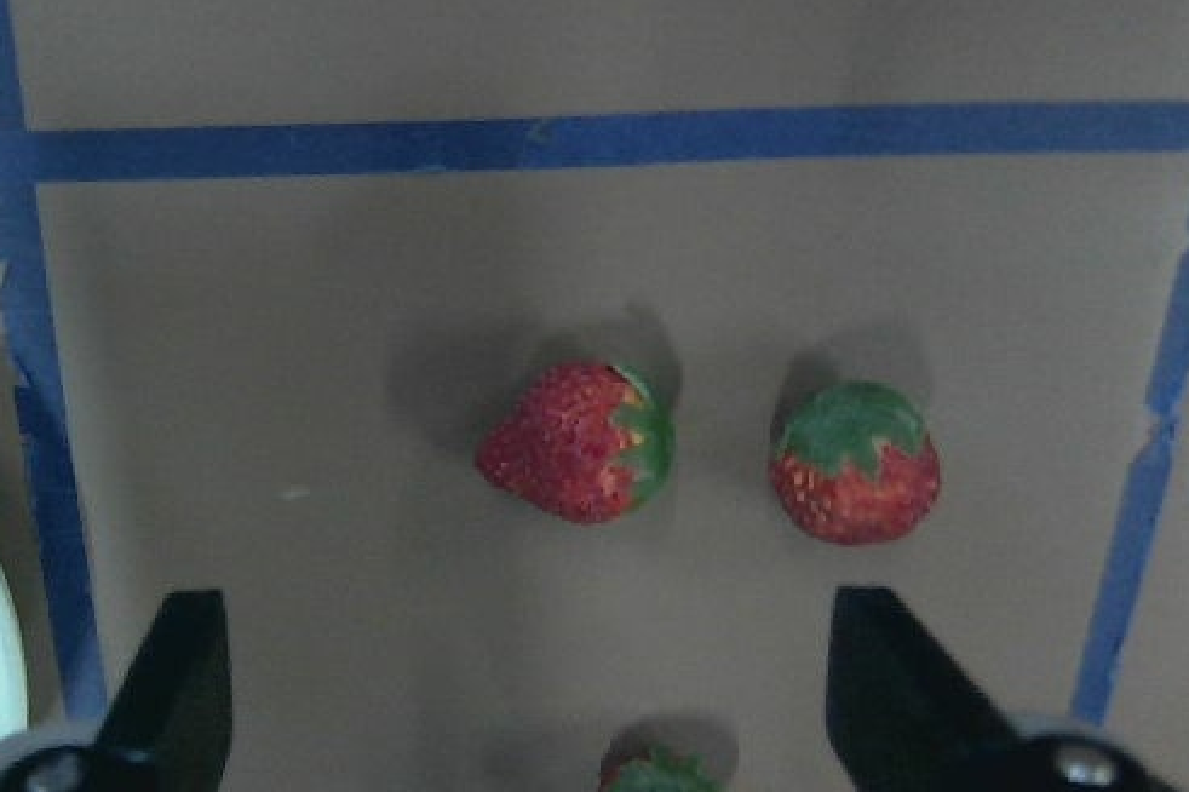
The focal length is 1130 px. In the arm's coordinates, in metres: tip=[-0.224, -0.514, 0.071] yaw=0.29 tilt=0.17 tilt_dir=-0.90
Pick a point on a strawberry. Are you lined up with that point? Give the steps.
Strawberry: at (584, 449)
Spot straight below the gripper: (488, 432)
Offset right in the image ≈ 0.017 m
Offset up in the image ≈ 0.003 m
Image right, in the arm's axes = (cos(yaw), sin(yaw)) = (cos(0.29), sin(0.29)) = (0.958, 0.286)
Image up, in the arm's axes = (-sin(yaw), cos(yaw)) = (-0.286, 0.958)
Move = offset right · image right + offset up · image up = 0.017 · (0.958, 0.286) + 0.003 · (-0.286, 0.958) = (0.015, 0.008) m
Target = tip + move = (-0.224, -0.514) + (0.015, 0.008) = (-0.209, -0.506) m
Distance to move = √(0.015² + 0.008²) = 0.017 m
Lined up (within 0.02 m)? 0.017 < 0.02, so yes
